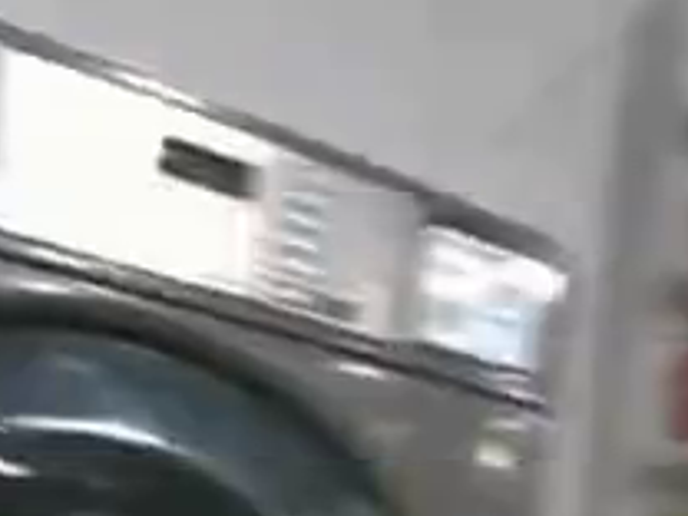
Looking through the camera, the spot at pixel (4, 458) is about 62 cm away.
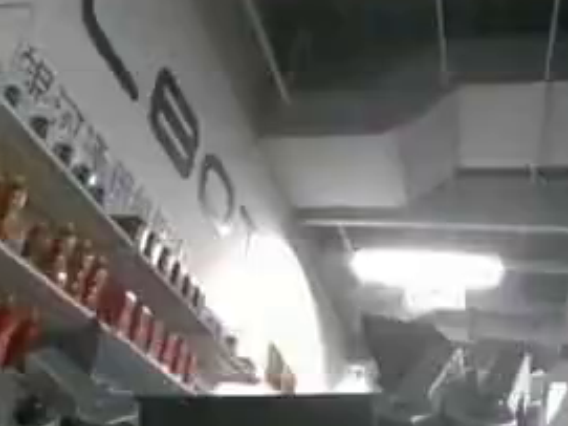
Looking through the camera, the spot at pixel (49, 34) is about 256 cm away.
